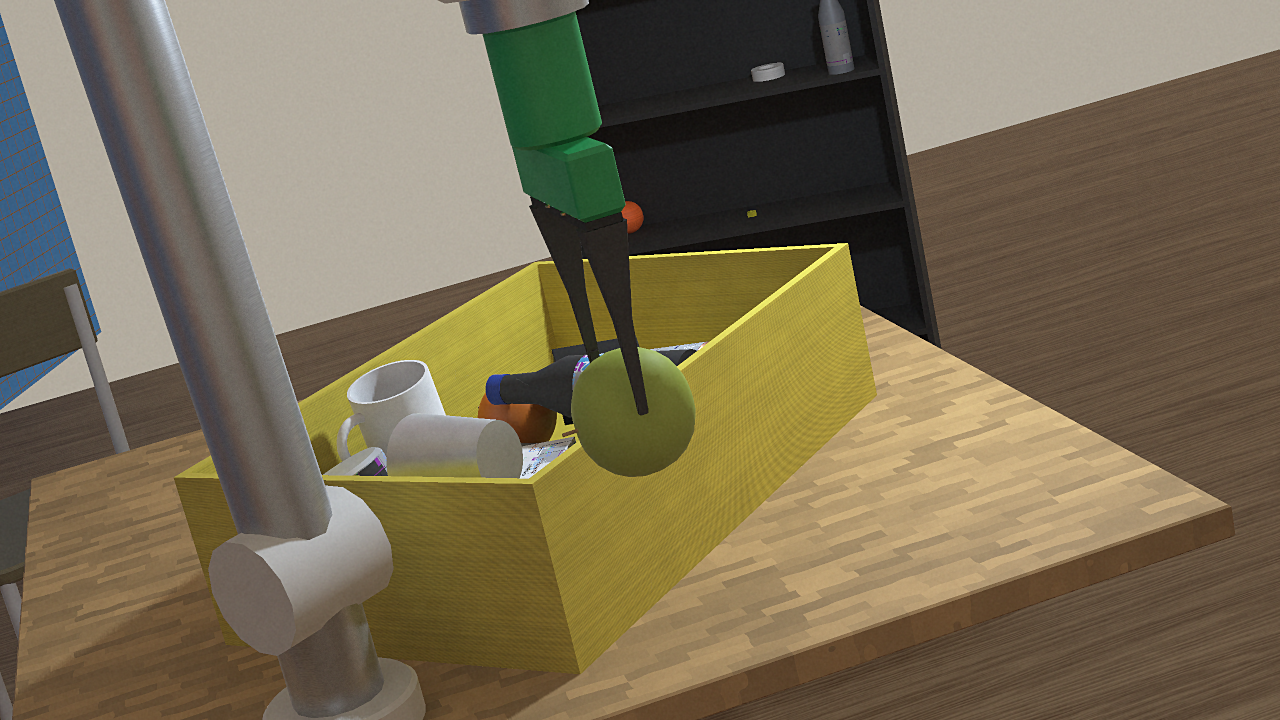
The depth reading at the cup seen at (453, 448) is 1.65 meters.
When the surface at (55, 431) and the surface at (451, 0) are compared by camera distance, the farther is the surface at (55, 431).
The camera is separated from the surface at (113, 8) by 1.36 meters.
